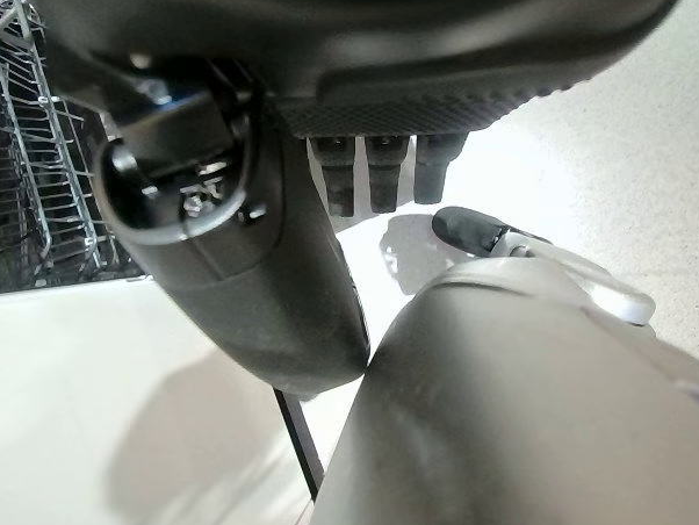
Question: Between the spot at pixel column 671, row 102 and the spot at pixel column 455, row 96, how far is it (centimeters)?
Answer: 70.8

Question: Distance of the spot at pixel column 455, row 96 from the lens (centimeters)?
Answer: 6.2

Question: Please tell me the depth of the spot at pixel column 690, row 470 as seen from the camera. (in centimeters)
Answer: 6.7

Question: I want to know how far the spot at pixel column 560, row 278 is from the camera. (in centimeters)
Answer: 17.3

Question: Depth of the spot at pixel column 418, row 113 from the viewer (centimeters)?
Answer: 6.9

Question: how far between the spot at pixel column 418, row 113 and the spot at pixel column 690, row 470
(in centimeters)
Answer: 8.9

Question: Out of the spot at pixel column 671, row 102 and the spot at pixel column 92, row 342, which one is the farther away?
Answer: spot at pixel column 671, row 102

